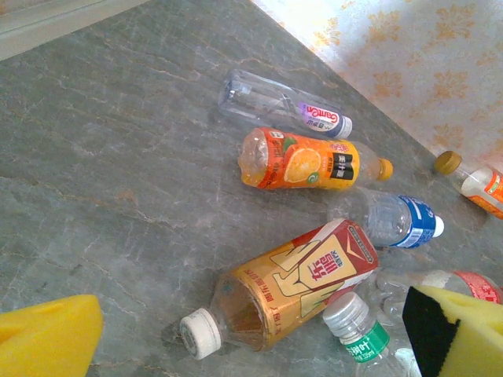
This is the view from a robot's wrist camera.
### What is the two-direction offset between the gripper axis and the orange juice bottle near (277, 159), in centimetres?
Shift 2.4 centimetres right and 3.2 centimetres down.

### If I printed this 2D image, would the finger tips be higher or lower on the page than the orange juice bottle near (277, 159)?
In the 2D image, the finger tips appear lower than the orange juice bottle near (277, 159).

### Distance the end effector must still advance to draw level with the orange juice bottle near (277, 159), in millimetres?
213 millimetres ahead.

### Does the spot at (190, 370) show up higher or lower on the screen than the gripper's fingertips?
The spot at (190, 370) is lower in the shot.

